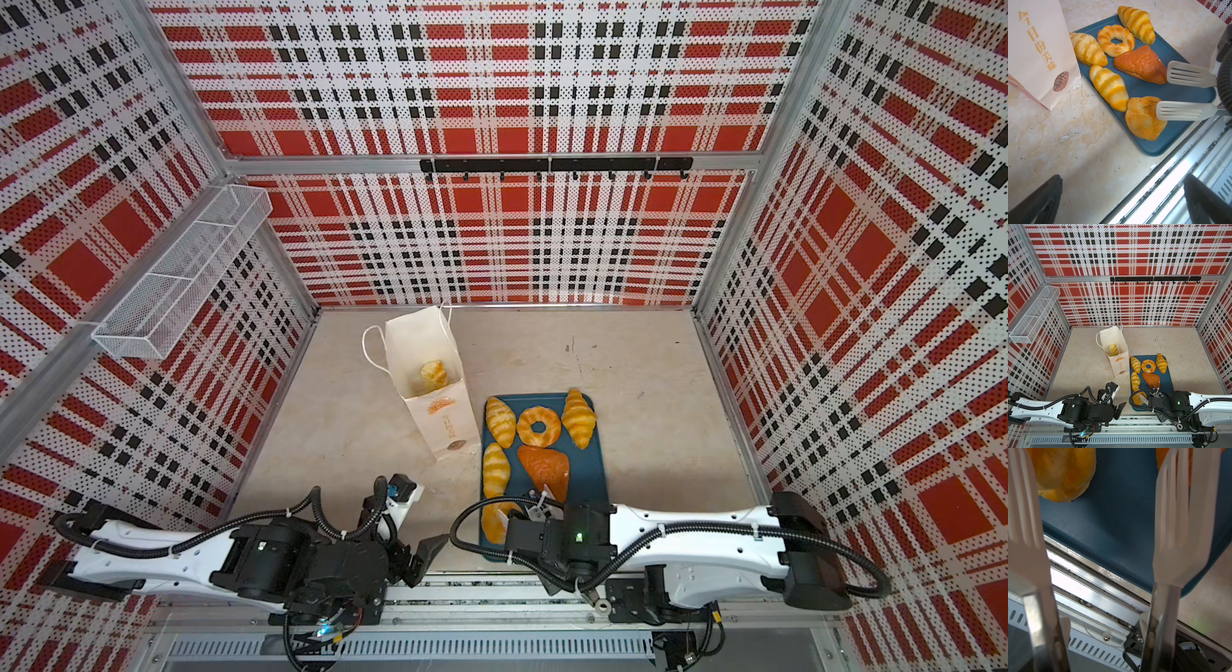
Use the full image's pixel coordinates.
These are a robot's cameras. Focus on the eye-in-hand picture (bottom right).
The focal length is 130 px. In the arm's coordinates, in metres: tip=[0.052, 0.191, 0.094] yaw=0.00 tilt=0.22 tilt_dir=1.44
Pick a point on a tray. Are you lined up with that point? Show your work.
Tray: pixel (1110, 525)
Where the gripper would land: (1104, 578)
Offset right in the picture ~ 0.008 m
Offset up in the picture ~ 0.069 m
Picture right, in the arm's axes = (cos(yaw), sin(yaw)) = (cos(0.00), sin(0.00)) = (1.000, 0.000)
Picture up, in the arm's axes = (-sin(yaw), cos(yaw)) = (0.000, 1.000)
Move = offset right * picture right + offset up * picture up = 0.008 * (1.000, 0.000) + 0.069 * (0.000, 1.000) = (0.008, 0.069) m
Goal = tip + move = (0.052, 0.191) + (0.008, 0.069) = (0.060, 0.260) m
Length of the move = sqrt(0.008**2 + 0.069**2) = 0.069 m
Lined up (within 0.02 m)? 0.069 >= 0.02, so no
